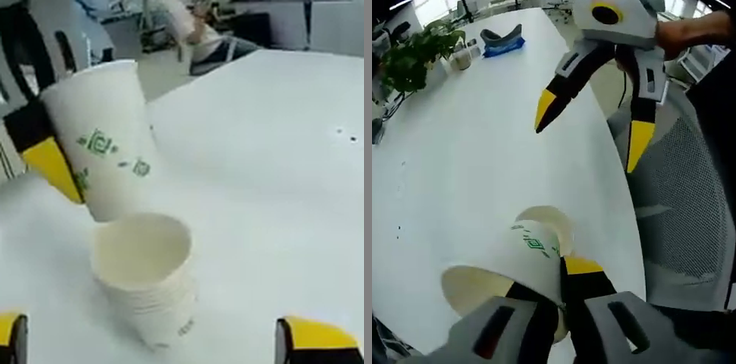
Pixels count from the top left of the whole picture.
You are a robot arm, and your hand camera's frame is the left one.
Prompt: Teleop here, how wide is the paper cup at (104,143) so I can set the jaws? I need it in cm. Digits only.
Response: 5.1

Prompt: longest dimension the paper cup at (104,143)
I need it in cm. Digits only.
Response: 8.6

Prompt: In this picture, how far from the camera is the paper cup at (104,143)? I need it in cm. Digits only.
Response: 17.7

